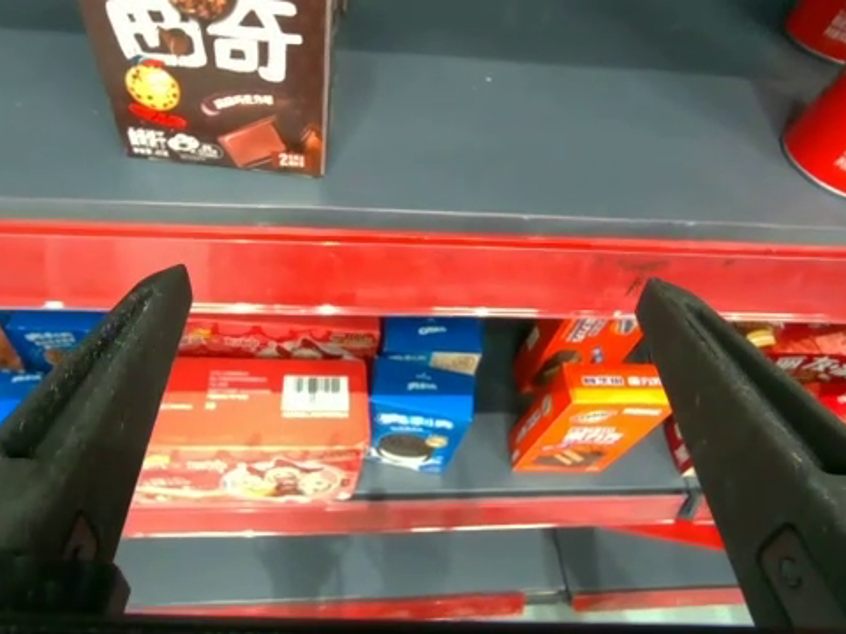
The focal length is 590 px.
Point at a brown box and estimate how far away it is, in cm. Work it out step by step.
Pixel: (214, 64)
Edge pixels: (106, 88), (328, 88)
Size in the image = 328 - 106 = 222 px
Physical size: about 8.7 cm
Depth = focal length * physical size / size in the image = 590 * 8.7 / 222 = 23.1 cm
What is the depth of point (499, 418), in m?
0.671
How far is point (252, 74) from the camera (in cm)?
21.9
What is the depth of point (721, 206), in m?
0.283
